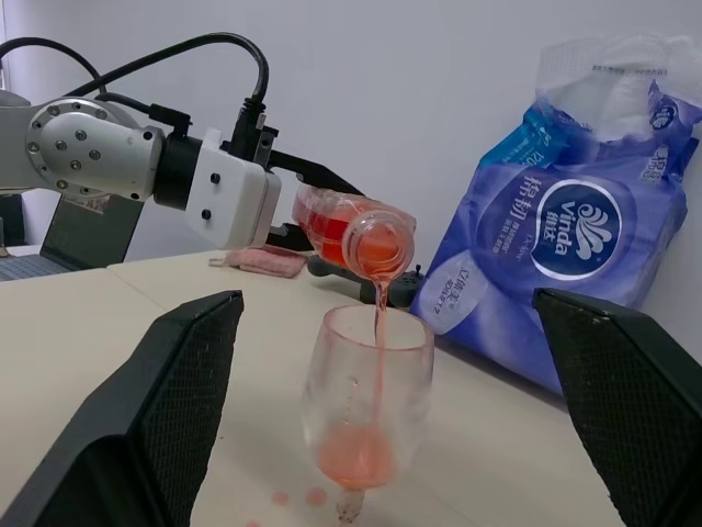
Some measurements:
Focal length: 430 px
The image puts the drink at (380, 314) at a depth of 25.4 cm.
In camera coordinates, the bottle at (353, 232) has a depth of 25.7 cm.
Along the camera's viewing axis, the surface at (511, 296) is 55.4 cm out.
